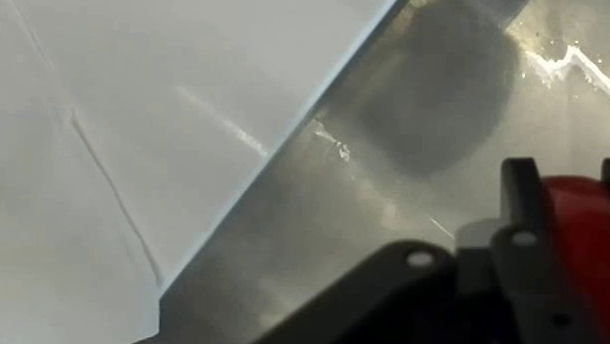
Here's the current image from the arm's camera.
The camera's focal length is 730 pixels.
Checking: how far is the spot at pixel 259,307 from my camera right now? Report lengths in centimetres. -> 49.1 cm.
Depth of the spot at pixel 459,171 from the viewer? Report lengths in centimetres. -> 43.7 cm.
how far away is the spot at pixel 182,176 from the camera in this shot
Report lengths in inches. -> 11.1 in.
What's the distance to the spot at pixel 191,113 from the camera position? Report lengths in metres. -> 0.274 m.
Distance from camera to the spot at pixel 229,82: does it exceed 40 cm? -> No.
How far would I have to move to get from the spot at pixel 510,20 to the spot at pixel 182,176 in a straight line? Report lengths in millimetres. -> 217 mm.
